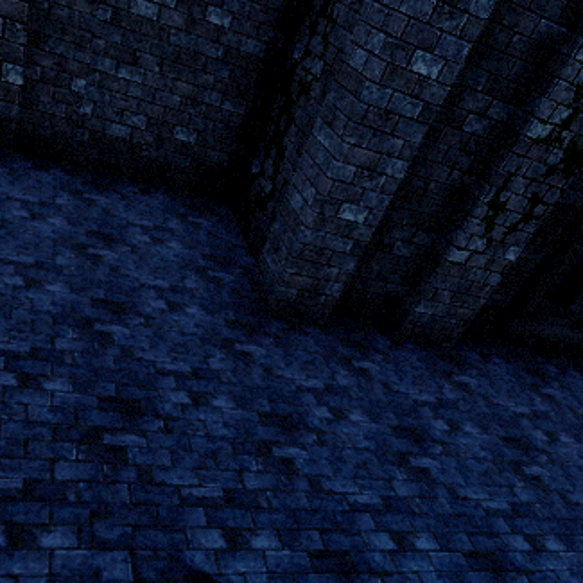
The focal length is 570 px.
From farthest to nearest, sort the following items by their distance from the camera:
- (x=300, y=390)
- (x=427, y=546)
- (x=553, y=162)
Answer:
(x=553, y=162), (x=300, y=390), (x=427, y=546)

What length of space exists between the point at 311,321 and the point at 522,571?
3517mm

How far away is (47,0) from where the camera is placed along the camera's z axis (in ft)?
24.4

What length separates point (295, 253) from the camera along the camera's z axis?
6578 millimetres

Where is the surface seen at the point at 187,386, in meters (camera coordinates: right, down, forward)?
(-0.98, 0.89, 5.20)

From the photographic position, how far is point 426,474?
5527 mm

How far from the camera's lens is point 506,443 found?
660 centimetres

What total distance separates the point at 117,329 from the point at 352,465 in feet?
8.57

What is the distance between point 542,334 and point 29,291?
22.5 feet

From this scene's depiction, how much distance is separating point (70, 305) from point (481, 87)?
4.70 m

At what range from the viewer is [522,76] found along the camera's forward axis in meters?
6.63

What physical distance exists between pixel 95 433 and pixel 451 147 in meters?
4.86

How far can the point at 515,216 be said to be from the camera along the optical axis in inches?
286

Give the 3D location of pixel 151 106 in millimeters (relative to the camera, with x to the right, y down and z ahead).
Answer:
(-2030, -2558, 8480)

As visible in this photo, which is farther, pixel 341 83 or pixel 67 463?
pixel 341 83

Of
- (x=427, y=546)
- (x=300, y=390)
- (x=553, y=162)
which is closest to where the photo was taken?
(x=427, y=546)

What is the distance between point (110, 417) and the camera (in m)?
4.47

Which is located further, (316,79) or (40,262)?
(316,79)

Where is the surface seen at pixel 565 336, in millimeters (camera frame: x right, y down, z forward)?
(3838, 718, 8762)

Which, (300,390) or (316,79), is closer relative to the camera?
(300,390)

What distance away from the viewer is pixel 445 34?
582 centimetres

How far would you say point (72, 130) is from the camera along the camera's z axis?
8.27 meters

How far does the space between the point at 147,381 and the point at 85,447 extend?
3.47 ft
